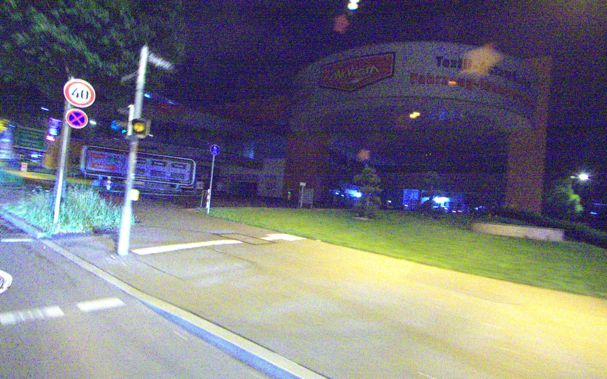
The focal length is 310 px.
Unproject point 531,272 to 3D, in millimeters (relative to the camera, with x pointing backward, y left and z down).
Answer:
(-7556, -5481, 1725)

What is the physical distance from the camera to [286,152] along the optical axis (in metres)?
61.7

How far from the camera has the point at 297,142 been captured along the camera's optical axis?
51894mm

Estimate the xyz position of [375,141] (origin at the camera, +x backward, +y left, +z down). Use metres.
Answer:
(-46.50, -10.53, -8.19)

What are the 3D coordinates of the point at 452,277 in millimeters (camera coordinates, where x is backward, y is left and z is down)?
(-6667, -3154, 1642)

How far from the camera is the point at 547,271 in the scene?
766cm

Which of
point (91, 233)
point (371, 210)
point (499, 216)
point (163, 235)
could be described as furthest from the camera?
point (499, 216)

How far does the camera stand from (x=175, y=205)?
16.4 metres

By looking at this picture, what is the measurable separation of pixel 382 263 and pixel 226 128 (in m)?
46.5

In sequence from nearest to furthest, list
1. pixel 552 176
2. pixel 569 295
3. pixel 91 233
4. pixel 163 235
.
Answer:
pixel 569 295, pixel 91 233, pixel 163 235, pixel 552 176

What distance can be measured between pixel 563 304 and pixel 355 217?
962cm

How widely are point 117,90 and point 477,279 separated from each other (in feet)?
44.9

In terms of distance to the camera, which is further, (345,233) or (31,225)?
(345,233)

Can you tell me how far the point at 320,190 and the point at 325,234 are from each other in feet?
132

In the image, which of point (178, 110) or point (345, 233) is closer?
point (345, 233)

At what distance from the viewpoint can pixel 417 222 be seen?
14.6 m

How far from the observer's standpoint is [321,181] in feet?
167

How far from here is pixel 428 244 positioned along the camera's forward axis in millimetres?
9718

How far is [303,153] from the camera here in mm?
51025

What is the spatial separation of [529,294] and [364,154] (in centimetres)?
5352

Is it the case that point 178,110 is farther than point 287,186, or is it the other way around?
point 287,186

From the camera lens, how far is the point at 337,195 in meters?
54.2

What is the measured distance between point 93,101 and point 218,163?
172 feet
